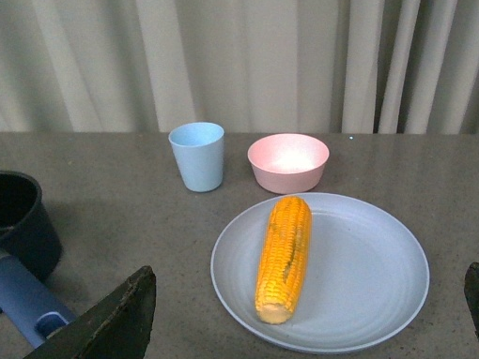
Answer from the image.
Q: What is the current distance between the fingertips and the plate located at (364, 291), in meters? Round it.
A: 0.31
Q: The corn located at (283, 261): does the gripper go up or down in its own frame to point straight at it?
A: down
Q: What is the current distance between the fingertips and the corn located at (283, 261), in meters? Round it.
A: 0.27
